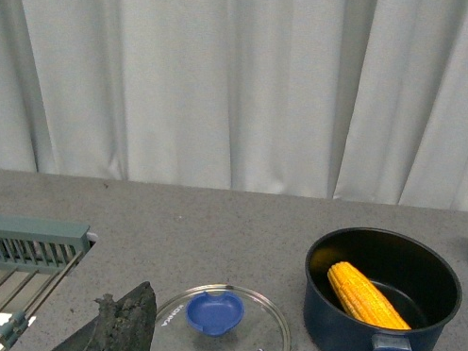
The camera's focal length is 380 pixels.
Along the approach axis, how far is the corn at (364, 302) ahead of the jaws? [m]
approx. 0.234 metres

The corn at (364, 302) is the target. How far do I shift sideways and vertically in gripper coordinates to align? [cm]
right 8.7 centimetres and down 20.7 centimetres

